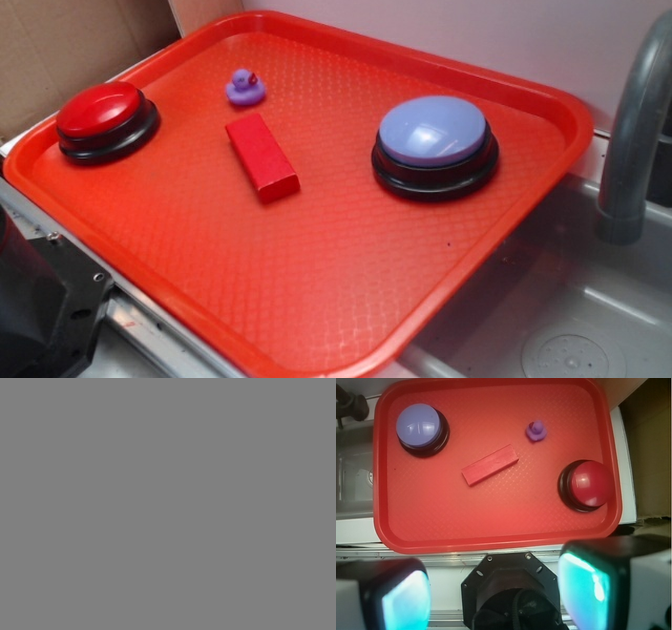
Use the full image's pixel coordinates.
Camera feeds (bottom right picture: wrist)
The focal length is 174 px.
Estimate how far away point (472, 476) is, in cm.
28.1
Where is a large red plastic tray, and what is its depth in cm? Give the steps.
Location: (493, 531)
Edges: (374, 467), (616, 458)
Span in pixels = √((616 - 374)² + (467 - 458)²) = 242 px
Actual span ≈ 40.2 cm
Distance = focal length × actual span / span in pixels = 174 × 40.2 / 242 = 28.9 cm
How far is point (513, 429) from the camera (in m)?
0.293
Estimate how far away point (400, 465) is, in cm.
28.8
